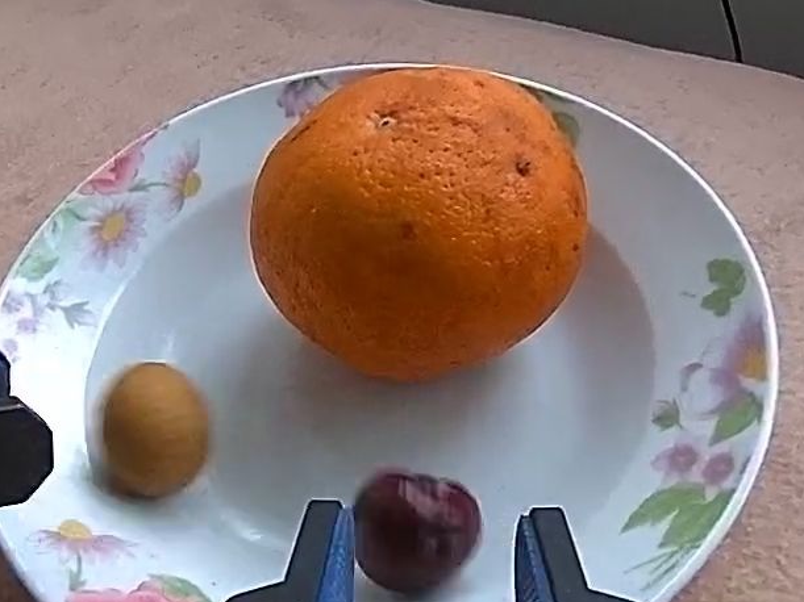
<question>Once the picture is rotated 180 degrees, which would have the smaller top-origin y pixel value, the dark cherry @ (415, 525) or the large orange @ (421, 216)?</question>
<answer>the dark cherry</answer>
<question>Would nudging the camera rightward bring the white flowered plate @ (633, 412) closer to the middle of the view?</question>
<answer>yes</answer>
